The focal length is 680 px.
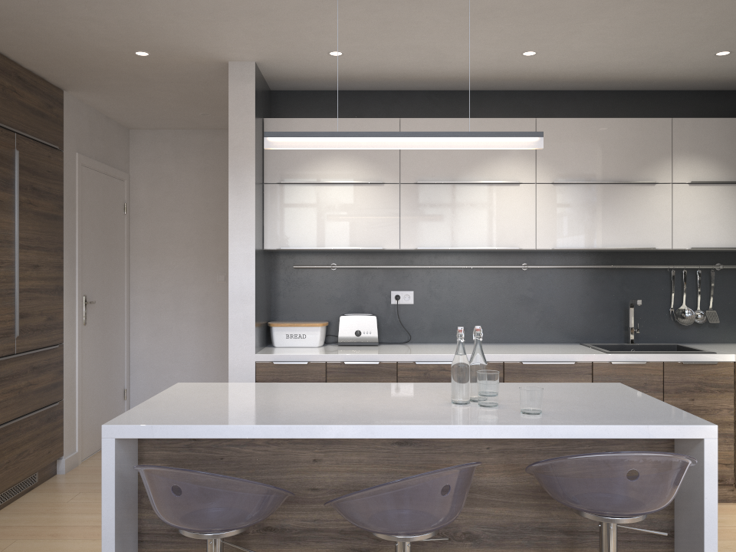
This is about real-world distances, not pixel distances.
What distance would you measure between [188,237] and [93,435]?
5.60 ft

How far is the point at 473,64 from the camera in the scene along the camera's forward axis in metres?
3.88

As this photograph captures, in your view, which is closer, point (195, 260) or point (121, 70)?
point (121, 70)

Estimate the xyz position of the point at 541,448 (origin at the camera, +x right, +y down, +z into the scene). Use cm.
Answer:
(57, 57, 223)

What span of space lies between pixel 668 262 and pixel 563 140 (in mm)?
1112

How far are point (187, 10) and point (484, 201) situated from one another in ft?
6.49

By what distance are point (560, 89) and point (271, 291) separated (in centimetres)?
229

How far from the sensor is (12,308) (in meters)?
3.81

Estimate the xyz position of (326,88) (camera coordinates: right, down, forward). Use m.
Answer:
(-0.26, -1.21, 4.39)

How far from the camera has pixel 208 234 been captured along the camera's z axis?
18.5 feet

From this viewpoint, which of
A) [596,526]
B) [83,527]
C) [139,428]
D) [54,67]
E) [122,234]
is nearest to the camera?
[139,428]

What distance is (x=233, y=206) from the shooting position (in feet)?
12.6

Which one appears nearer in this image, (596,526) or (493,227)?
(596,526)

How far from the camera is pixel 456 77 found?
413cm

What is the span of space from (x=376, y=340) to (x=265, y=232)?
96cm

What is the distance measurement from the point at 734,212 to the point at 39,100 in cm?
425

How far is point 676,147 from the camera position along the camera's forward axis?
4.10 metres

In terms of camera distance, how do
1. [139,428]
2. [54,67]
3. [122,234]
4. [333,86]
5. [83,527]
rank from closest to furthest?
[139,428] → [83,527] → [54,67] → [333,86] → [122,234]

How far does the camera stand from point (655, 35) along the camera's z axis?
3.41m

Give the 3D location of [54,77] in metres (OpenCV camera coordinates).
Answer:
(-1.91, -1.21, 4.15)

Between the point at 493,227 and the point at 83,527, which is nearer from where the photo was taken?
the point at 83,527

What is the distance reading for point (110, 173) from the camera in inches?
204

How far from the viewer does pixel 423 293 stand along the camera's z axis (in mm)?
4429
